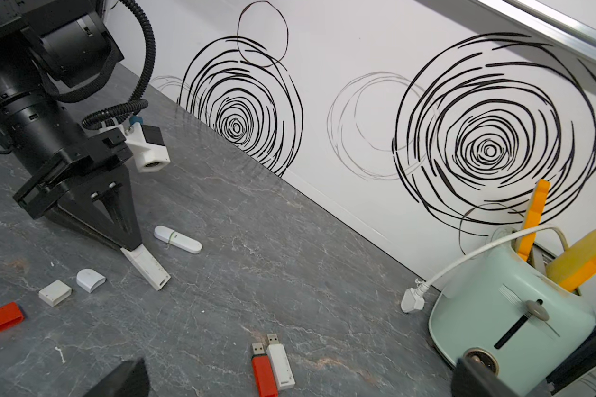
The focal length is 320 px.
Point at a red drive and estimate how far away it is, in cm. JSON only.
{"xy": [265, 377], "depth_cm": 30.7}
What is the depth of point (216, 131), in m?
0.740
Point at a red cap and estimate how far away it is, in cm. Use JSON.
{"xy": [6, 315], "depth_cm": 25.3}
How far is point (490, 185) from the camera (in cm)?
56.7
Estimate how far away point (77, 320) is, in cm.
28.1
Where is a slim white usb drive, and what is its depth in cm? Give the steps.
Location: (146, 266)
Opposite edges: (133, 250), (164, 285)
Size in pixels = √((164 - 133)² + (285 - 250)²) = 47 px
True size ≈ 4.7 cm
Depth = focal length · true size / size in pixels = 320 · 4.7 / 47 = 32.0 cm
